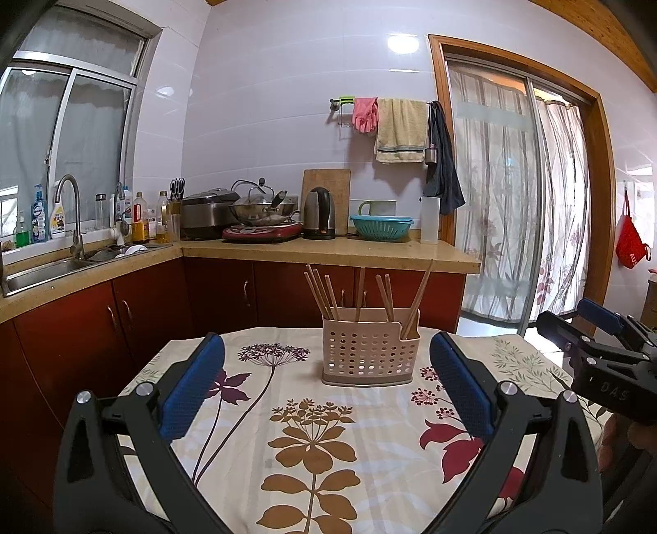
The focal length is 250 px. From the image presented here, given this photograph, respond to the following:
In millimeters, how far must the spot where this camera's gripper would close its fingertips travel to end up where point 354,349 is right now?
329

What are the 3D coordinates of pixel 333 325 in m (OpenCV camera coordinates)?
(0.010, 0.103, 0.427)

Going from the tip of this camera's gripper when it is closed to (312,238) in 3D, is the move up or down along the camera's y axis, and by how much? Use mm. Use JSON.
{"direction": "up", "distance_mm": 155}

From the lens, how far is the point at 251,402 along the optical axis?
1.286ft

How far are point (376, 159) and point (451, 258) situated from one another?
0.72 meters

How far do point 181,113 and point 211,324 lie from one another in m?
1.50

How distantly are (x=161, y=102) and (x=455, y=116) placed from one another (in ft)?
6.30

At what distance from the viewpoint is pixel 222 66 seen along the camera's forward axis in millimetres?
1271

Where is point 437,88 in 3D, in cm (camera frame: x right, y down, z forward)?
(60.2, -96.9, 104.5)

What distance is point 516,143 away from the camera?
1.16 meters

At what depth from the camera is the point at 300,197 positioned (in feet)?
4.43

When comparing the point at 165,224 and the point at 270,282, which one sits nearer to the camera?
the point at 270,282

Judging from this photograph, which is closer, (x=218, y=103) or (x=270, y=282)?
(x=270, y=282)

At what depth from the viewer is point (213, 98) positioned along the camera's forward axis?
1336 millimetres

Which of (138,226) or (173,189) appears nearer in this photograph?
(138,226)

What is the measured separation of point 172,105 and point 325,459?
1999mm

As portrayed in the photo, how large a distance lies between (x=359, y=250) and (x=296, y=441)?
2.115ft

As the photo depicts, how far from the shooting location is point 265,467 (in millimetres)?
258

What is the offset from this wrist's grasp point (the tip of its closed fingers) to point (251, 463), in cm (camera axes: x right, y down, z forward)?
(-10.7, 24.2, 13.1)

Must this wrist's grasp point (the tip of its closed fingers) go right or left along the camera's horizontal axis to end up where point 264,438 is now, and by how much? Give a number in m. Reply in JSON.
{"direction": "left", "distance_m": 0.097}

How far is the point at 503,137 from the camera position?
1.19 m

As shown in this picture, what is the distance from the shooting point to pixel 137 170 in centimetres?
111.7

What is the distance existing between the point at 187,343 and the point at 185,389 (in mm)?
608

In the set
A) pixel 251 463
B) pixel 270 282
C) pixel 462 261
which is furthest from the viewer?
pixel 270 282

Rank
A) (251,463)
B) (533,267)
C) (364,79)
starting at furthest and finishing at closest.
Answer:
(533,267) → (364,79) → (251,463)

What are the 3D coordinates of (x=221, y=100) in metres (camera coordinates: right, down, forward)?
(-0.719, -1.113, 1.327)

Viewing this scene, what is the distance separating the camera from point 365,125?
1091mm
